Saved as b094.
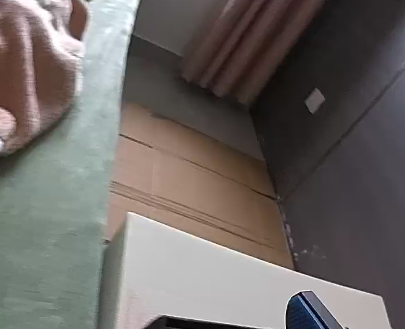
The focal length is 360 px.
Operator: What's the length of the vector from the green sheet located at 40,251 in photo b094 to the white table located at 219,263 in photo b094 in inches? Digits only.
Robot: 7.4
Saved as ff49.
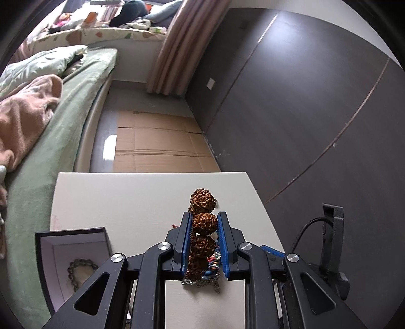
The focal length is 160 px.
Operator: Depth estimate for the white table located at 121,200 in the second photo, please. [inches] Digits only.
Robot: 9.3
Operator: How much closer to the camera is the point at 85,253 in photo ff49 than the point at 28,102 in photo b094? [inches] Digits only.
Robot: 6.7
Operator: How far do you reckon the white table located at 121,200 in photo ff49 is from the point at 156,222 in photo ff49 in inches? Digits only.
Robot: 2.8
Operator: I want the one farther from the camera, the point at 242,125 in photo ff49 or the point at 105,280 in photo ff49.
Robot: point at 242,125 in photo ff49
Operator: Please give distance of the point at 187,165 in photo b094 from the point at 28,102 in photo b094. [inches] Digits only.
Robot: 38.0
